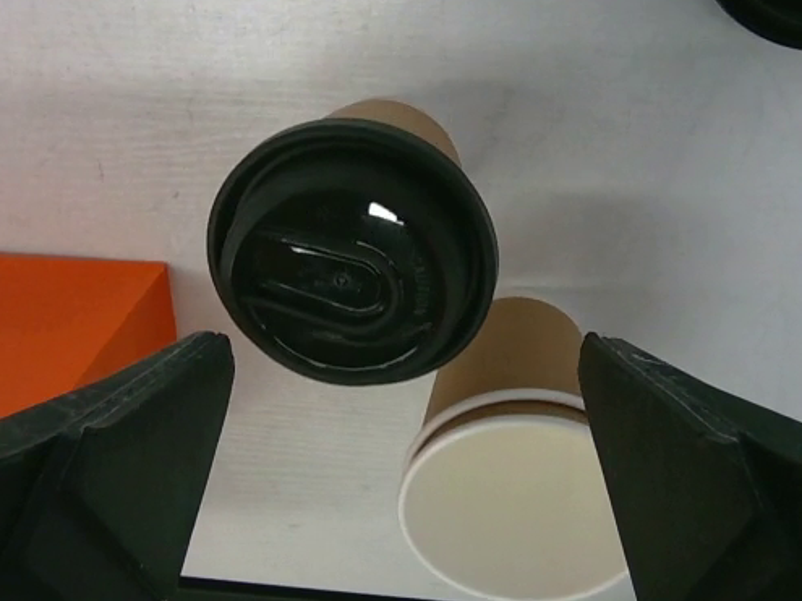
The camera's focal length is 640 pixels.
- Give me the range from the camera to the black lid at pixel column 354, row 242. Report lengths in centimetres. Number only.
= 17.8
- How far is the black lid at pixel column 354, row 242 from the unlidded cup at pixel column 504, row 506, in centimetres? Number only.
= 10.9
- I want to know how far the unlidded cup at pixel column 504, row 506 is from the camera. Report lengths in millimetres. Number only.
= 216
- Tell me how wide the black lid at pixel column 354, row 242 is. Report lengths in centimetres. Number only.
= 8.5
